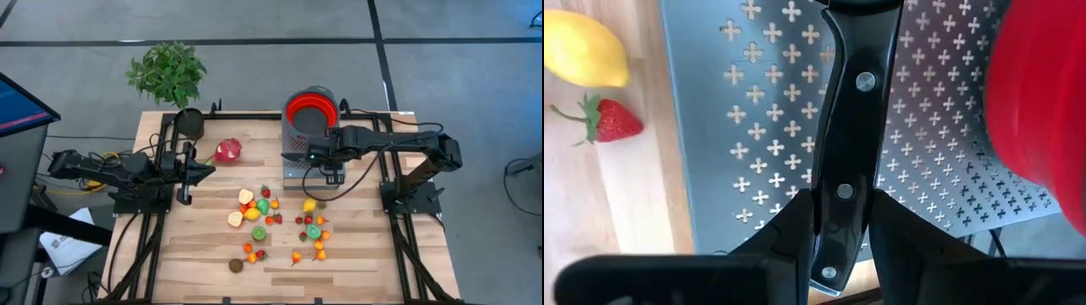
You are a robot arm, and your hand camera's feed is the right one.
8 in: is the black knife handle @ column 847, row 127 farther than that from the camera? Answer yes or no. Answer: no
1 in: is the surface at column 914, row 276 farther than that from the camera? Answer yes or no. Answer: yes
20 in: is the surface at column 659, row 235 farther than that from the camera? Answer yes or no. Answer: no
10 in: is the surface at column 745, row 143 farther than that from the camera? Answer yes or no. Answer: no
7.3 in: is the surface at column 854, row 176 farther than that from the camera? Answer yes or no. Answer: no
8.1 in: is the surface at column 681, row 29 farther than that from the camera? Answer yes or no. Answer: no
